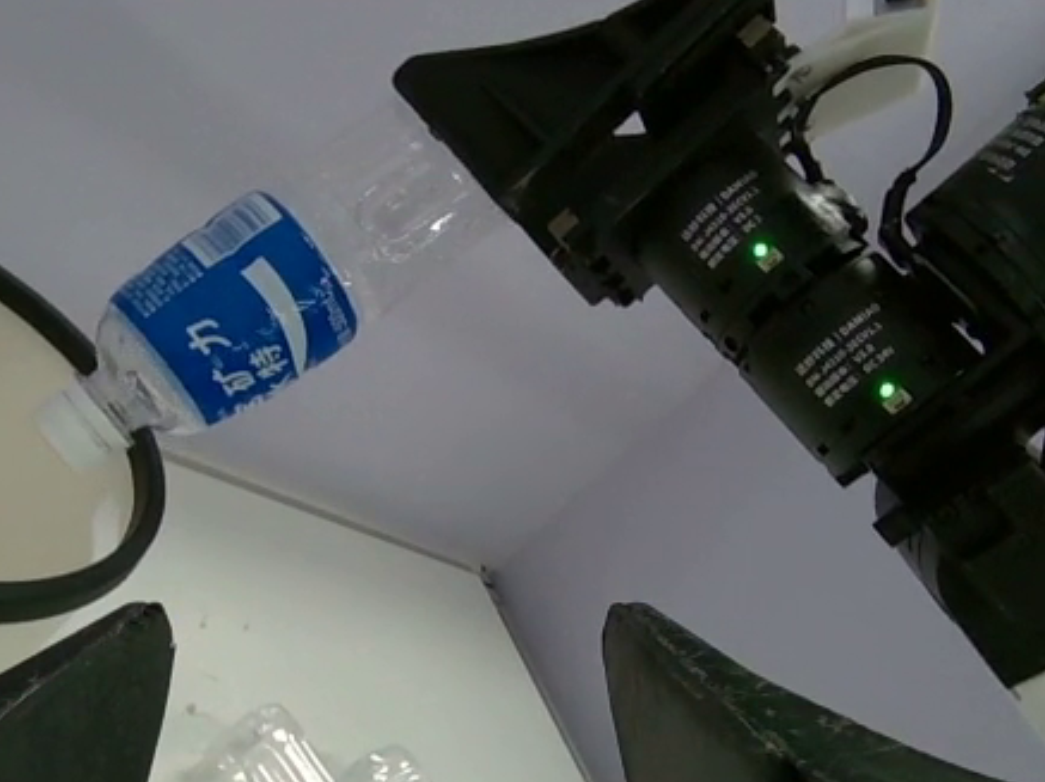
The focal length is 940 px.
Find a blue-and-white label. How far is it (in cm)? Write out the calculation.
Pixel: (240, 307)
Opposite edges: (167, 365), (318, 251)
Apparent size = √((318 - 167)² + (365 - 251)²) = 189 px
Physical size ≈ 6.4 cm
Depth = focal length × physical size / apparent size = 940 × 6.4 / 189 = 31.8 cm
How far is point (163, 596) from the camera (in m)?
0.701
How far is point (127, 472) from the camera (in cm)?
36.1
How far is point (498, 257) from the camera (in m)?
0.853
